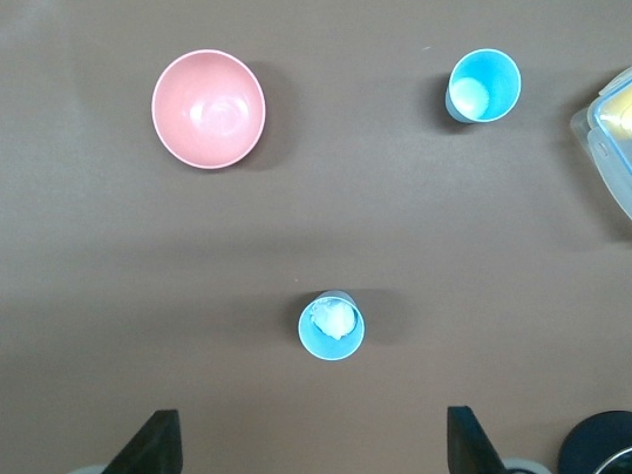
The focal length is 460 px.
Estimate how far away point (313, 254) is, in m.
0.59
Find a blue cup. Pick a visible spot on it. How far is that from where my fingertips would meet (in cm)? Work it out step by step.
Where the fingertips would meet: at (315, 413), depth ~ 16.4 cm
Blue cup: at (484, 88), depth ~ 55.1 cm
Forward = object depth - fingertip depth = 55.1 - 16.4 = 38.7 cm
Right of the fingertips ~ 18.1 cm
Down from the fingertips ~ -25.4 cm
Total distance = sqrt(forward**2 + right**2 + down**2) = sqrt(38.7**2 + 18.1**2 + (-25.4)**2) = 49.7 cm
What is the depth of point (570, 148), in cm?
56.4
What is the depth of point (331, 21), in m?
0.56
